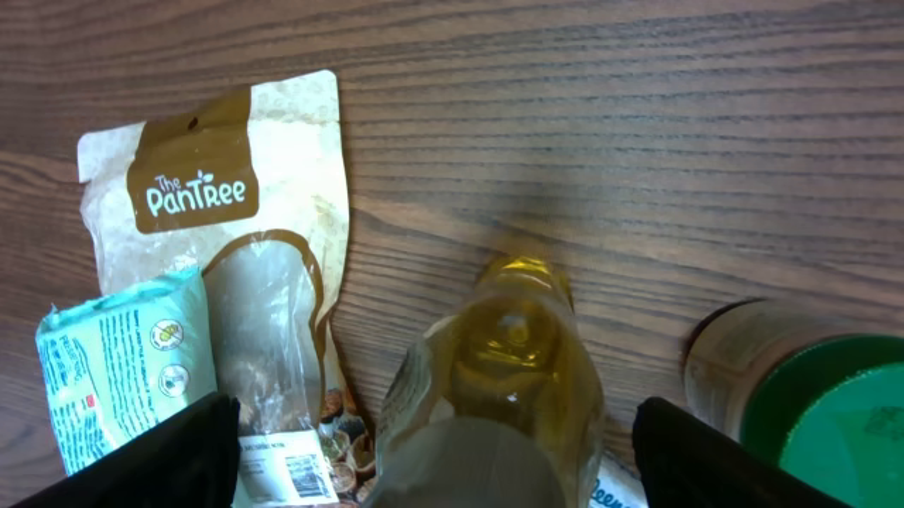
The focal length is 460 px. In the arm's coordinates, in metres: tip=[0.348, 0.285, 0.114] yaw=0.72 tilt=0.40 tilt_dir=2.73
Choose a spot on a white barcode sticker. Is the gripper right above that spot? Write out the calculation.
White barcode sticker: pixel (284, 470)
Where the gripper would land: (495, 309)
Error right in the picture ≈ -0.091 m
Error up in the picture ≈ -0.072 m
Picture right, in the arm's axes = (cos(yaw), sin(yaw)) = (cos(0.72), sin(0.72)) = (0.752, 0.659)
Picture up, in the arm's axes = (-sin(yaw), cos(yaw)) = (-0.659, 0.752)
Move = error right · picture right + error up · picture up = -0.091 · (0.752, 0.659) + (-0.072) · (-0.659, 0.752) = (-0.021, -0.114) m
New position = tip + move = (0.348, 0.285) + (-0.021, -0.114) = (0.327, 0.171) m
Distance to move = √((-0.021)² + (-0.114)²) = 0.116 m
Lined up (within 0.02 m)? 0.116 ≥ 0.02, so no
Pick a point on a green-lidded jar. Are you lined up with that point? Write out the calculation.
Green-lidded jar: pixel (795, 378)
Where the gripper would land: (495, 309)
Error right in the picture ≈ 0.089 m
Error up in the picture ≈ -0.002 m
Picture right, in the arm's axes = (cos(yaw), sin(yaw)) = (cos(0.72), sin(0.72)) = (0.752, 0.659)
Picture up, in the arm's axes = (-sin(yaw), cos(yaw)) = (-0.659, 0.752)
Move = error right · picture right + error up · picture up = 0.089 · (0.752, 0.659) + (-0.002) · (-0.659, 0.752) = (0.068, 0.057) m
New position = tip + move = (0.348, 0.285) + (0.068, 0.057) = (0.416, 0.342) m
Distance to move = √(0.068² + 0.057²) = 0.089 m
Lined up (within 0.02 m)? 0.089 ≥ 0.02, so no
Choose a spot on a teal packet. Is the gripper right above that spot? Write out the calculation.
Teal packet: pixel (123, 345)
Where the gripper would land: (495, 309)
Error right in the picture ≈ -0.148 m
Error up in the picture ≈ -0.011 m
Picture right, in the arm's axes = (cos(yaw), sin(yaw)) = (cos(0.72), sin(0.72)) = (0.752, 0.659)
Picture up, in the arm's axes = (-sin(yaw), cos(yaw)) = (-0.659, 0.752)
Move = error right · picture right + error up · picture up = -0.148 · (0.752, 0.659) + (-0.011) · (-0.659, 0.752) = (-0.104, -0.106) m
New position = tip + move = (0.348, 0.285) + (-0.104, -0.106) = (0.244, 0.179) m
Distance to move = √((-0.104)² + (-0.106)²) = 0.148 m
Lined up (within 0.02 m)? 0.148 ≥ 0.02, so no
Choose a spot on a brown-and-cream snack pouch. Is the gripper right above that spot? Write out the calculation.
Brown-and-cream snack pouch: pixel (218, 192)
Where the gripper would land: (495, 309)
Error right in the picture ≈ -0.133 m
Error up in the picture ≈ 0.053 m
Picture right, in the arm's axes = (cos(yaw), sin(yaw)) = (cos(0.72), sin(0.72)) = (0.752, 0.659)
Picture up, in the arm's axes = (-sin(yaw), cos(yaw)) = (-0.659, 0.752)
Move = error right · picture right + error up · picture up = -0.133 · (0.752, 0.659) + 0.053 · (-0.659, 0.752) = (-0.135, -0.048) m
New position = tip + move = (0.348, 0.285) + (-0.135, -0.048) = (0.213, 0.237) m
Distance to move = √((-0.135)² + (-0.048)²) = 0.143 m
Lined up (within 0.02 m)? 0.143 ≥ 0.02, so no
